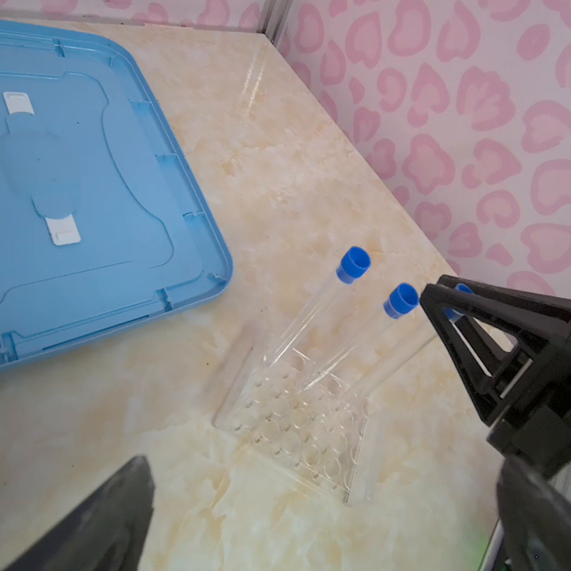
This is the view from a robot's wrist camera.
- the test tube located at column 354, row 262 observed depth (mm): 210
- claw tip to the blue lid located at column 20, row 229 distance (mm): 313
- the test tube located at column 354, row 262 left/right from fingers (mm): 21 to the right
